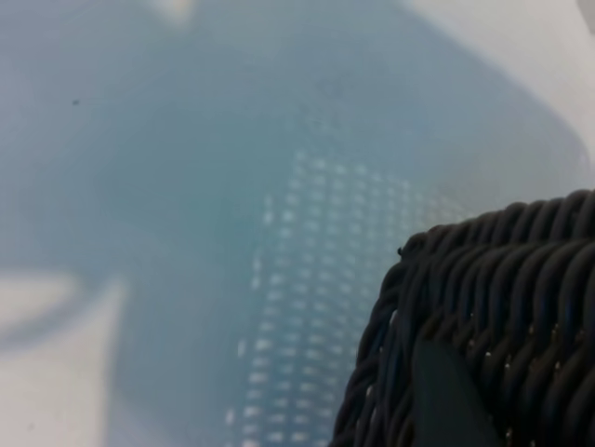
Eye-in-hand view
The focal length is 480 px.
**Question:** I'd like the distance from the camera to the spot at pixel (0,76). Report lengths in cm.
**Answer:** 10.0

